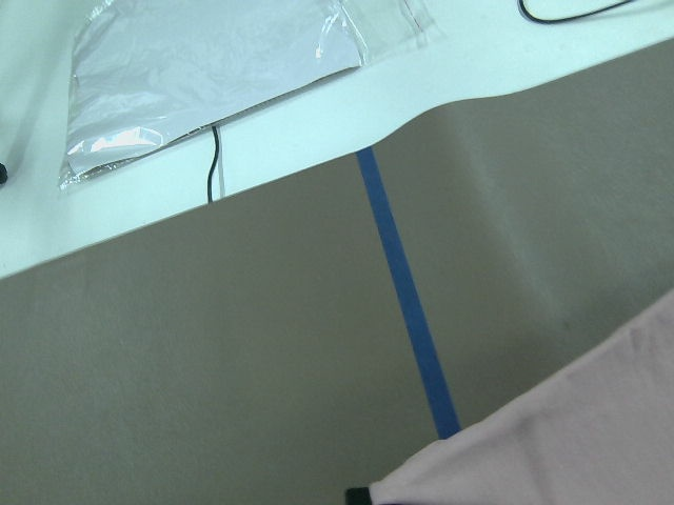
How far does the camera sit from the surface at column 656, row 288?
~213 millimetres
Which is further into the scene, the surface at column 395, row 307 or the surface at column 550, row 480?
The surface at column 395, row 307
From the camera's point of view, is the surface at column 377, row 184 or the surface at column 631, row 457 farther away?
The surface at column 377, row 184
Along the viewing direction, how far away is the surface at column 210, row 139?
~496 millimetres
